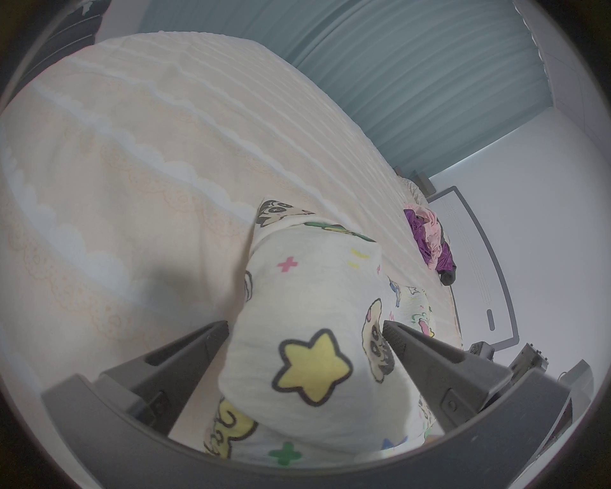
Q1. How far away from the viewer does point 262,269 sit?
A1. 70 mm.

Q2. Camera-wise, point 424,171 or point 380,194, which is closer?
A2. Point 380,194.

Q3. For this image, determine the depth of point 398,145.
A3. 1323 mm.

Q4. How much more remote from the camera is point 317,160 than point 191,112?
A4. 127 mm.

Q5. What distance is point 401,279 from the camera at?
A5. 286 mm.

